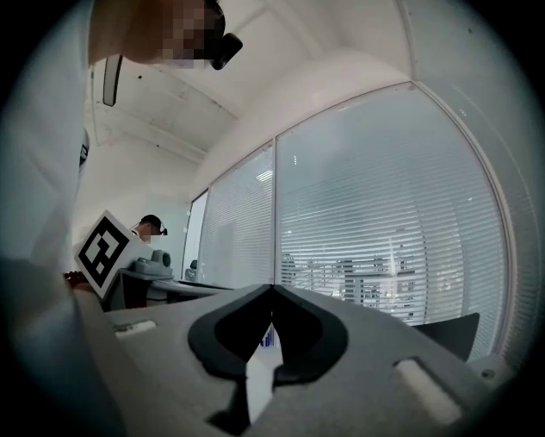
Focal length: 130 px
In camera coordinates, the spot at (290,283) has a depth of 0.65 metres.
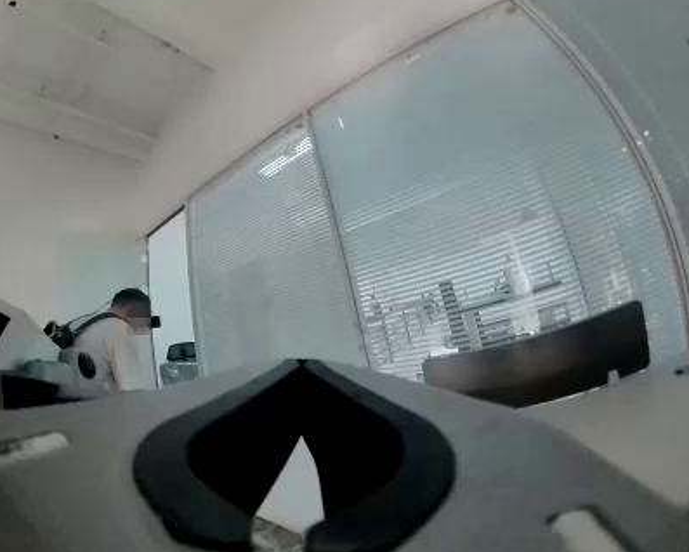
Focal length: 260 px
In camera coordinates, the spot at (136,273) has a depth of 2.02 metres.
